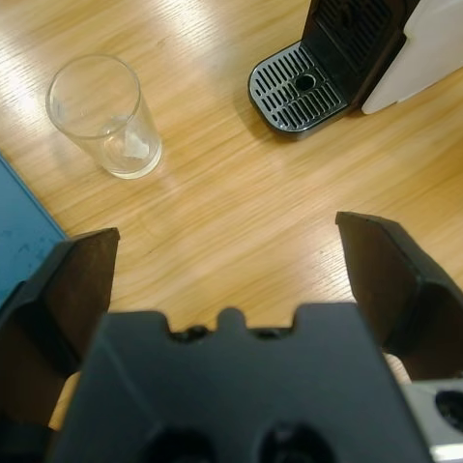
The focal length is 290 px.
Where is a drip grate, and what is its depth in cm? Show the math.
Location: (295, 91)
Opposite edges: (270, 57), (314, 125)
Size in the image = √((314 − 270)² + (125 − 57)²) = 81 px
Actual size ≈ 7.9 cm
Distance = focal length × actual size ÷ size in the image = 290 × 7.9 ÷ 81 = 28.3 cm
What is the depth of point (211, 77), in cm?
30.0
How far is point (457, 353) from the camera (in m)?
0.07
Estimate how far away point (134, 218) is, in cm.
28.1
